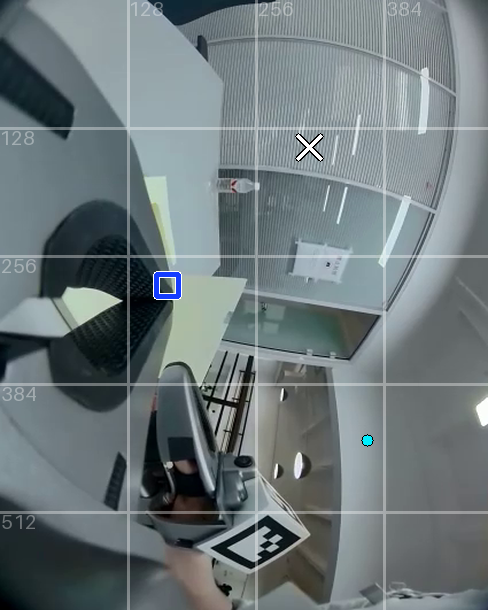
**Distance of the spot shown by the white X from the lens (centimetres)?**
92 centimeters

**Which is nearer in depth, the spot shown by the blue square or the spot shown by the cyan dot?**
the spot shown by the blue square

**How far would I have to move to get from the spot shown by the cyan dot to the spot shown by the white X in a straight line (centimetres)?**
299 centimeters

